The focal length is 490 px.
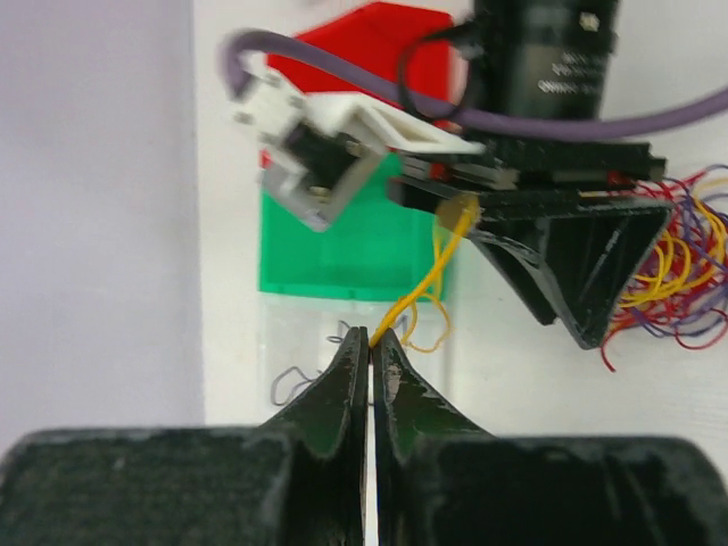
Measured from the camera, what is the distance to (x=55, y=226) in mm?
590

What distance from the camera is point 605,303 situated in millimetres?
225

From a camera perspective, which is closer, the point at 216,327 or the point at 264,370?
the point at 264,370

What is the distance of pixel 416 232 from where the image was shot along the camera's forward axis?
1.330ft

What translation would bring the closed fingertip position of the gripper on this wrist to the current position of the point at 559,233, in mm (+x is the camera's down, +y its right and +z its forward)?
(-35, 75, 44)

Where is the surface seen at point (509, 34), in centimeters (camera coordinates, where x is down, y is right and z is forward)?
(-8.7, 5.3, 17.7)

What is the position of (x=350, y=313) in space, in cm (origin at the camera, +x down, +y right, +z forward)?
(4.1, -1.3, 50.3)

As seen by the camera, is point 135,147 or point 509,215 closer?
point 509,215

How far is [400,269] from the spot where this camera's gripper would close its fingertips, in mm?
320

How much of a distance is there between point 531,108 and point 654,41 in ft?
0.76

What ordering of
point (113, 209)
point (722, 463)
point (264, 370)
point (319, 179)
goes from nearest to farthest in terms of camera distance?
point (319, 179)
point (722, 463)
point (264, 370)
point (113, 209)

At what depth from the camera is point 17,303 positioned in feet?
1.83

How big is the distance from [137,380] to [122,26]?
1.560 ft

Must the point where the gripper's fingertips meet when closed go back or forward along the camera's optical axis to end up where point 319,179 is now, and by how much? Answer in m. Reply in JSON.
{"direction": "forward", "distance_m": 0.020}

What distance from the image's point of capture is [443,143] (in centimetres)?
17.9

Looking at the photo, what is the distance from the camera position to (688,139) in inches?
12.54

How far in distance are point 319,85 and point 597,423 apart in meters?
0.41

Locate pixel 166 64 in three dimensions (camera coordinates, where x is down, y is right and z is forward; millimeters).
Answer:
(-301, -284, 714)

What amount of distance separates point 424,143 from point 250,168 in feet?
1.58

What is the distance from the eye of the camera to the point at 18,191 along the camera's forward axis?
0.57 m

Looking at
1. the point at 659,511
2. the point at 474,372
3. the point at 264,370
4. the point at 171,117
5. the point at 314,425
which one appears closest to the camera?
the point at 659,511

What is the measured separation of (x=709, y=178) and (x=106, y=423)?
67.0 centimetres

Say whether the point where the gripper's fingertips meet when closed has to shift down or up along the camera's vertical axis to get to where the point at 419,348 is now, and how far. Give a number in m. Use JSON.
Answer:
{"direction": "down", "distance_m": 0.045}

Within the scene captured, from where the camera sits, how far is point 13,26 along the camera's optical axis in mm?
576

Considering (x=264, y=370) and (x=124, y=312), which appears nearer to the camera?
(x=264, y=370)

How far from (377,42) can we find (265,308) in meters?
0.27

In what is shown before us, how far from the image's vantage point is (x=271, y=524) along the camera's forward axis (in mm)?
30
